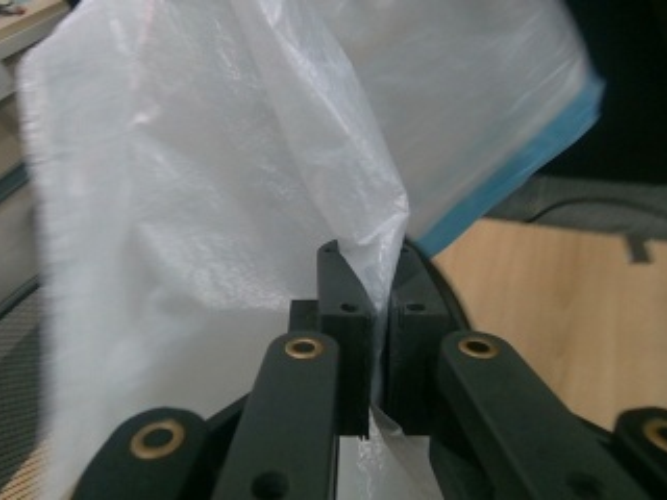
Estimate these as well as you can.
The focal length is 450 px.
whether the spot at pixel column 21, row 269 is farther from the viewer than the spot at pixel column 628, row 307
(yes/no)
yes
Compute the depth of the spot at pixel column 17, row 405 in camera coordinates. (Unit: centimetres) Digits only.
118.9
If you measured straight from the spot at pixel column 534, row 253 to the spot at pixel column 17, row 405 with a ruler, what would you get? (Unit: centimetres) Digits only.
134.1
How do the spot at pixel column 557, row 178 and the spot at pixel column 534, row 253 compare, which is closer to the camera?
spot at pixel column 534, row 253
For this image, determine the depth of the spot at pixel column 522, row 267. (Unit: centimetres) Digits only.
52.3
What is the distance between the camera and the spot at pixel column 565, row 365? (Unit: centimetres) Digits only.
43.5
What is the direct line distance between the spot at pixel column 21, row 269 and the spot at pixel column 565, row 365? (Unit: centimetres) Digits only.
179.0
